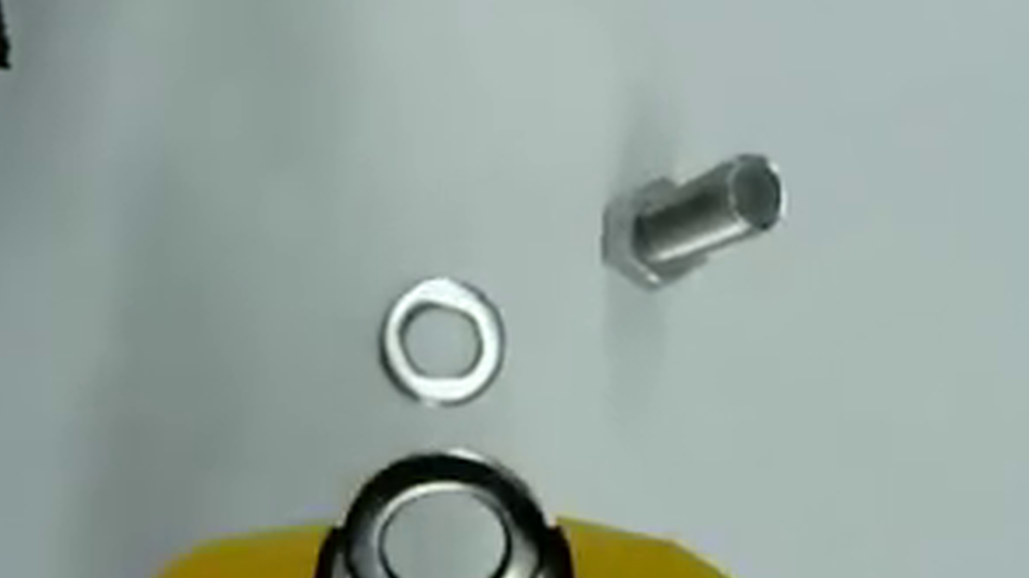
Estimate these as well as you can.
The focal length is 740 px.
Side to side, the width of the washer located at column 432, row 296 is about thirty-four millimetres.
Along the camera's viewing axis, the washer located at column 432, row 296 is two hundred twelve millimetres out.
